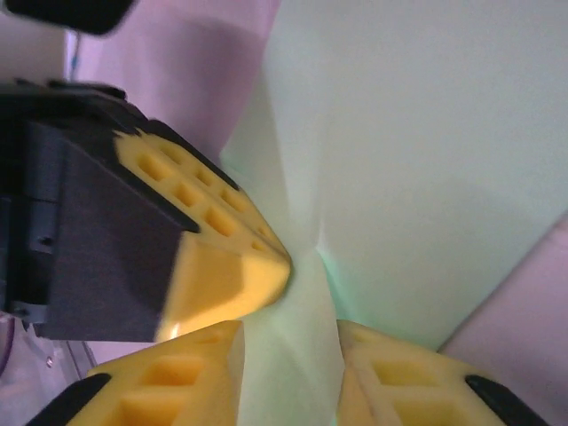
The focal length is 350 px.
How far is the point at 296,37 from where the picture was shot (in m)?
0.11

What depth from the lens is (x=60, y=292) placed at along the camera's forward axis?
0.09m

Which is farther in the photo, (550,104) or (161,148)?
(161,148)

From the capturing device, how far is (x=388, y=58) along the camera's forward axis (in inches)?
3.52

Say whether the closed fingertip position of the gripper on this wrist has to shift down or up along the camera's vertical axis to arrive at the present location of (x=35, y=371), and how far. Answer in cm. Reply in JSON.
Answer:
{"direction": "down", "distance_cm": 13.8}

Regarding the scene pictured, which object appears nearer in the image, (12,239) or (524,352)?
(524,352)

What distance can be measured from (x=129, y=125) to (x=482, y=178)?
3.76 inches

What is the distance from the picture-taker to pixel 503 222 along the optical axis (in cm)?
7.3

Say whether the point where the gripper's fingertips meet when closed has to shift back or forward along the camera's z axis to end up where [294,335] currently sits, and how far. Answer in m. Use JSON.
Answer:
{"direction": "forward", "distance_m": 0.020}

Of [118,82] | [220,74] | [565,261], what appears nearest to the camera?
[565,261]

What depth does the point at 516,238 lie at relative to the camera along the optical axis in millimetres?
71

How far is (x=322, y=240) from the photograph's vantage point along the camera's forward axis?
0.10 metres

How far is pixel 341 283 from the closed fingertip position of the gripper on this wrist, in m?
0.02

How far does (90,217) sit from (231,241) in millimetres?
35

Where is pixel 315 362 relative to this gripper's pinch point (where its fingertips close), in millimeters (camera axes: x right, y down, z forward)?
(9, 13, 14)

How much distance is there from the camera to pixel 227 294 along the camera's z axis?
97mm

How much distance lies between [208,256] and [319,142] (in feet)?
0.15

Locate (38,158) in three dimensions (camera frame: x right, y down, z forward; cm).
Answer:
(-6.0, -1.3, 8.5)

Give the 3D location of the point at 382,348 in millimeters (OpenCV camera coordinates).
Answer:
(21, 29, 74)

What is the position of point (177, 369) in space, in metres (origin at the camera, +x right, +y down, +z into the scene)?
(-0.022, 0.033, 0.073)

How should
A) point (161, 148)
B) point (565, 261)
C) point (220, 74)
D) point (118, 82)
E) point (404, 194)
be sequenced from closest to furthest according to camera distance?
1. point (565, 261)
2. point (404, 194)
3. point (161, 148)
4. point (220, 74)
5. point (118, 82)

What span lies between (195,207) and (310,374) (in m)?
0.06

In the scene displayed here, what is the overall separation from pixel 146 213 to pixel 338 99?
0.200ft

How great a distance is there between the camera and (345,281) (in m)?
0.10

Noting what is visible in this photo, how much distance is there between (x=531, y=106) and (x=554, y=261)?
0.101 feet

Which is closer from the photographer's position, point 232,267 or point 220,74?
point 232,267

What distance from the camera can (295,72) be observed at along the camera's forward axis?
11.1 cm
